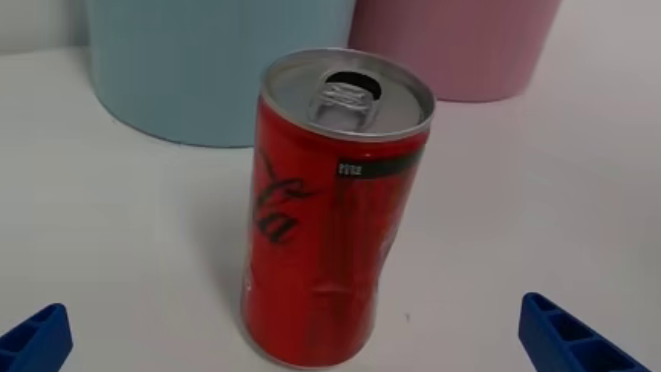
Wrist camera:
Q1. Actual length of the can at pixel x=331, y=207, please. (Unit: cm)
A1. close to 10.9 cm

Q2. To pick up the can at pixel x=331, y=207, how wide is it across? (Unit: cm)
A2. It measures about 4.6 cm.

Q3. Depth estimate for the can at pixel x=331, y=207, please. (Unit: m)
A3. Roughly 0.167 m.

